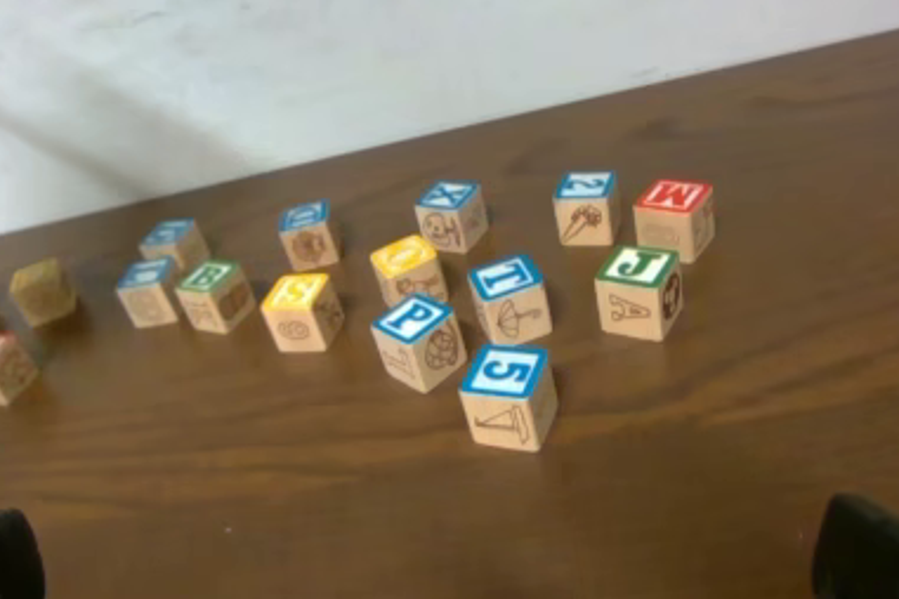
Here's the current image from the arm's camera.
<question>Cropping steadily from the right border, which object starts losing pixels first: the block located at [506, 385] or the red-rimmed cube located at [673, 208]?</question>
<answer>the red-rimmed cube</answer>
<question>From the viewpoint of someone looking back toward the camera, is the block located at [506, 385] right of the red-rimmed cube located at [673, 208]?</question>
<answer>yes</answer>
